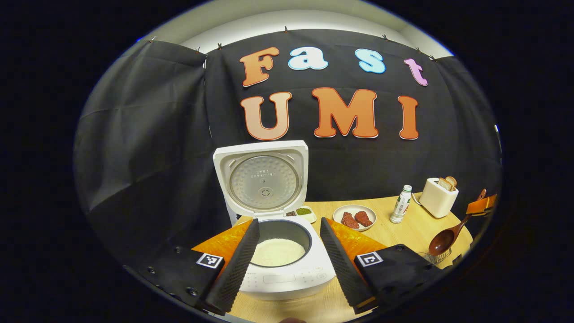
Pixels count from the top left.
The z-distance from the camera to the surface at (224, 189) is 375 millimetres.
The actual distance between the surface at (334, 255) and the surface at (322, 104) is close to 773 millimetres.
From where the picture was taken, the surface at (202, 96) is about 837 millimetres away.
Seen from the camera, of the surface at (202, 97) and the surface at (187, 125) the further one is the surface at (202, 97).
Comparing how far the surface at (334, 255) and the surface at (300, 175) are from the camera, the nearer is the surface at (334, 255).
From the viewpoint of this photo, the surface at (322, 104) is 699 millimetres away.
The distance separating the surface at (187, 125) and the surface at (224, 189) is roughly 676 millimetres.
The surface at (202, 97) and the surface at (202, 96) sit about 9 millimetres from each other.
